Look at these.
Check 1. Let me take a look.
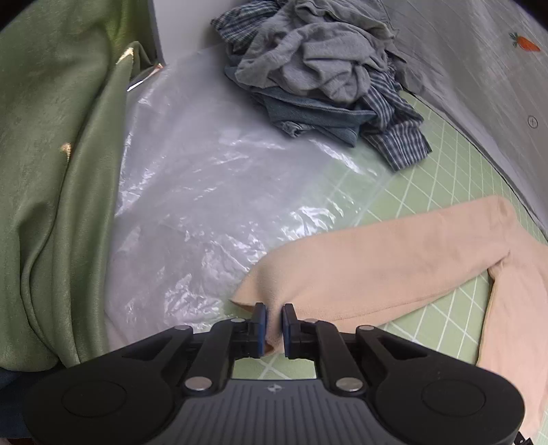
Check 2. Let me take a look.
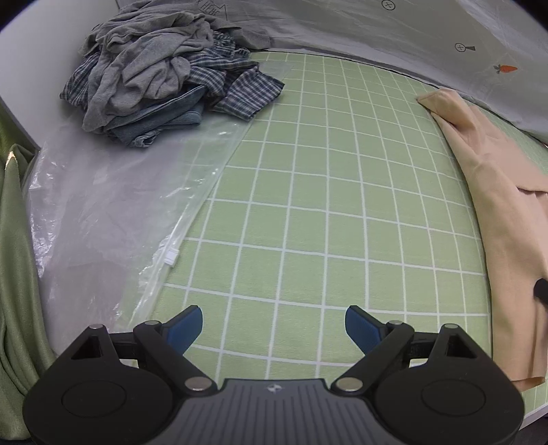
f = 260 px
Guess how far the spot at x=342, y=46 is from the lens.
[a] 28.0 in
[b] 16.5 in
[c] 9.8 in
b

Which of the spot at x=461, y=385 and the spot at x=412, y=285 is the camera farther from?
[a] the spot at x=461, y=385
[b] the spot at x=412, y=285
b

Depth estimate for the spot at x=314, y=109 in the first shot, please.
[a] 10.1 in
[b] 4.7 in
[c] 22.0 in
a

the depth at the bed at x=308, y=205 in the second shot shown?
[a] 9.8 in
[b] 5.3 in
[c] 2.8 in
a

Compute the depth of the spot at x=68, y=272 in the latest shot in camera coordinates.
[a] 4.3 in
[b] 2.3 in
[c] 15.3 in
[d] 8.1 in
d

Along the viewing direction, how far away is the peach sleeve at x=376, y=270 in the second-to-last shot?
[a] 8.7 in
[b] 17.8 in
a

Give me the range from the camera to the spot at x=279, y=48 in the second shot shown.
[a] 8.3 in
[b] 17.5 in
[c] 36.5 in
b

